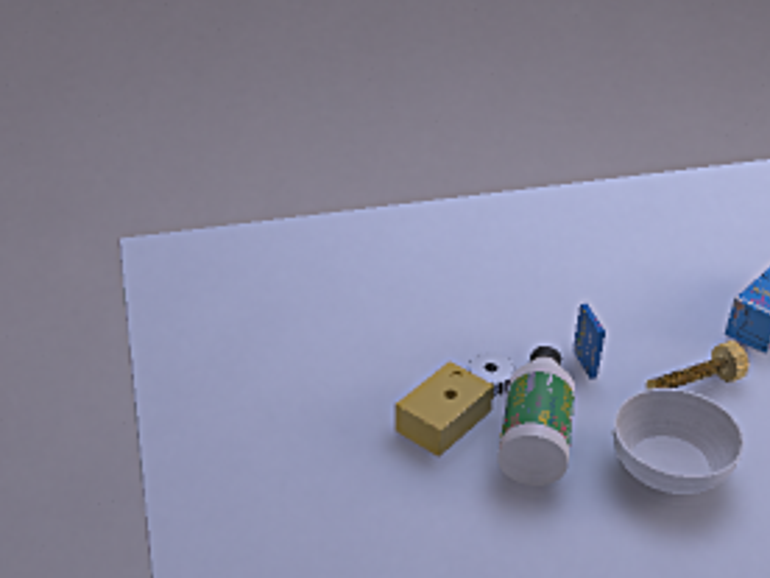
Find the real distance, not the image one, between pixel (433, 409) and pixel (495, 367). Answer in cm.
roughly 10.7 centimeters
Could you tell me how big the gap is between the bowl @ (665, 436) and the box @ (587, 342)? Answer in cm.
roughly 7.1 centimeters
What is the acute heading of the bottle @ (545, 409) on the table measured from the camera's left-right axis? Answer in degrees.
roughly 79°
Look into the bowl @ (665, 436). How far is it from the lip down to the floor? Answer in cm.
roughly 4.0 centimeters
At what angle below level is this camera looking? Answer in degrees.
roughly 36°
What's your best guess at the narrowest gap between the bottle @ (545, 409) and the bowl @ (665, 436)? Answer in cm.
roughly 3.6 centimeters
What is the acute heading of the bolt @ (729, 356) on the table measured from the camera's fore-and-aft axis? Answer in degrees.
roughly 64°
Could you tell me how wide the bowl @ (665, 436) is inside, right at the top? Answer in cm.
roughly 10.7 centimeters
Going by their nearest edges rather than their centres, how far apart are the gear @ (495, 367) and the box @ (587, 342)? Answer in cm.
roughly 7.2 centimeters
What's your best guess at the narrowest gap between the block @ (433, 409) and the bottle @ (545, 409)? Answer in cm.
roughly 1.3 centimeters
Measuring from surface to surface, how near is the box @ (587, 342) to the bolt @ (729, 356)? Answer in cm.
roughly 4.8 centimeters
